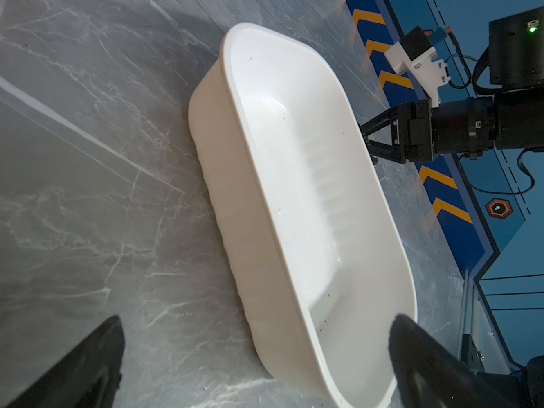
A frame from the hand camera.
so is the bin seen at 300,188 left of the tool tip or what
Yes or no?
No
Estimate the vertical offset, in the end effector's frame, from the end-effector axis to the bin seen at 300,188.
Down by 5.0 cm
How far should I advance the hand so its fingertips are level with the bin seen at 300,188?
18.4 cm
